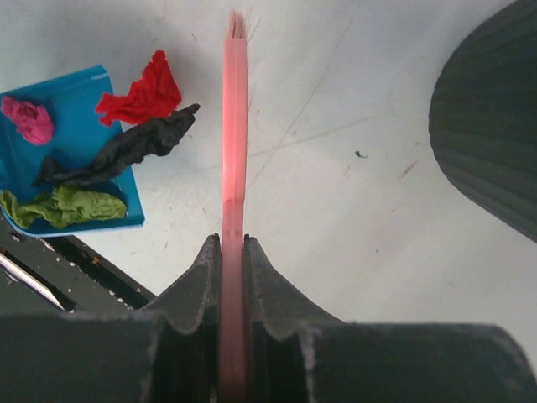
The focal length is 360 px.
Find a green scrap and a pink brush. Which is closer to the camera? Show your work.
Green scrap: pixel (67, 206), depth ≈ 29.1 cm
Pink brush: pixel (230, 268), depth ≈ 10.5 cm
Compare the depths: 10.5 < 29.1
Answer: pink brush
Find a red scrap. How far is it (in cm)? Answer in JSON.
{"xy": [153, 98], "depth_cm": 28.9}
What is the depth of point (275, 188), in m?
0.356
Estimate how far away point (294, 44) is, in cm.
32.2
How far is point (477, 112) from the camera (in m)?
0.231
